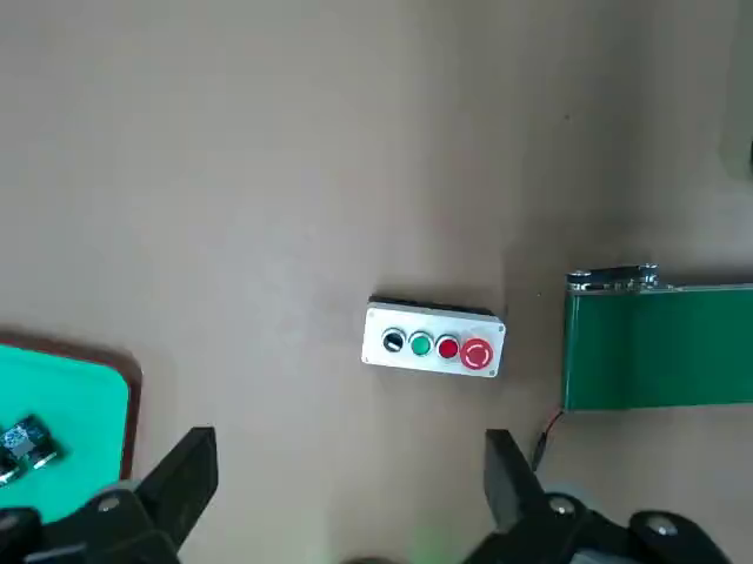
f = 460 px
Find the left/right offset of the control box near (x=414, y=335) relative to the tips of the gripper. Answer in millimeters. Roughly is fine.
The sideways correction needed to align the end effector with the control box near (x=414, y=335) is 45 mm right.
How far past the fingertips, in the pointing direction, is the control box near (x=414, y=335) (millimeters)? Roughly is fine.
Depth-wise, along the approach, the control box near (x=414, y=335) lies in front of the fingers by 393 mm.
